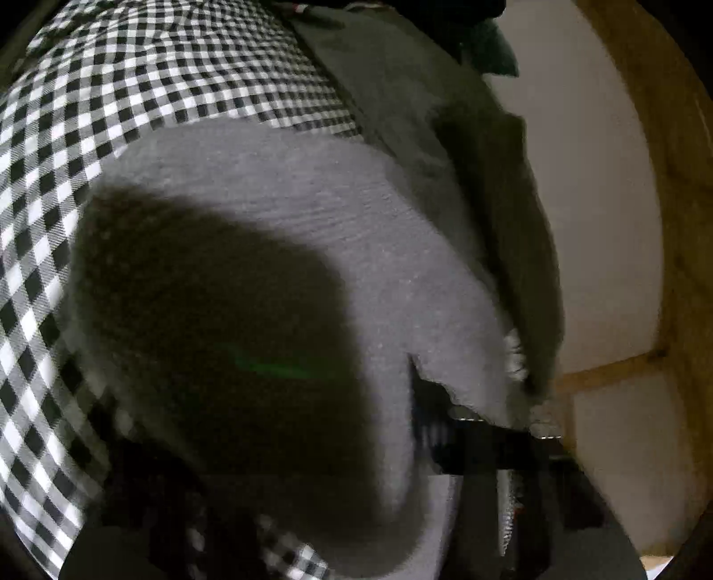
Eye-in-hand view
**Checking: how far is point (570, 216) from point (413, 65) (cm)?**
approximately 92.7 cm

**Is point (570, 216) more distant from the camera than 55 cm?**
yes

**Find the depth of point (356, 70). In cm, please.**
approximately 21.0 cm

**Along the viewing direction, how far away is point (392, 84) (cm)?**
approximately 22.7 cm

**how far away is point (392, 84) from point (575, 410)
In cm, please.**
approximately 149.7 cm

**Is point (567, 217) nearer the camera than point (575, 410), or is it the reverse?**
point (567, 217)

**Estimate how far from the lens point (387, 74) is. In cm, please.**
approximately 22.1 cm

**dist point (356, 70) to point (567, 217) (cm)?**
approximately 99.3 cm

